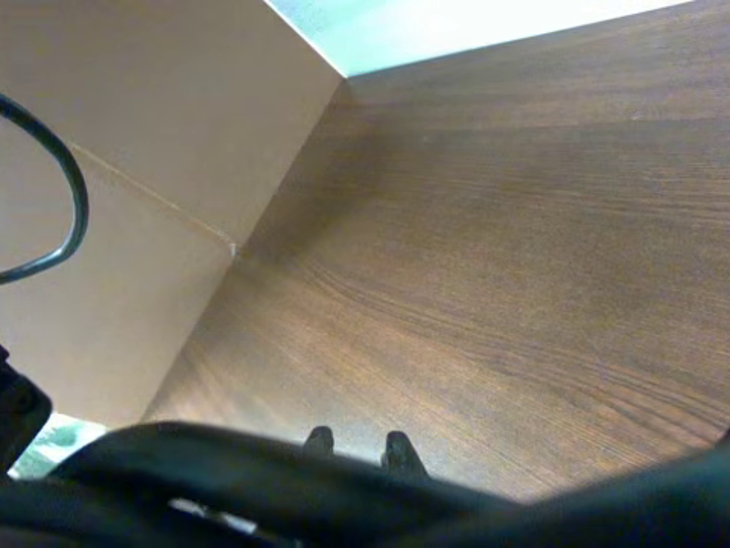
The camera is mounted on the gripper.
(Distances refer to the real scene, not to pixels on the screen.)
Straight-line distance, the spot at column 408, row 436 to the spot at column 28, row 197: 27.4 inches.
The camera sees the spot at column 409, row 375 at a depth of 20.5 inches.
Weighing the spot at column 28, row 197 against the spot at column 408, row 436 for camera distance, the nearer is the spot at column 408, row 436.
The 3D distance between the spot at column 630, row 372 and the spot at column 552, row 125 comes to 11.7 inches.
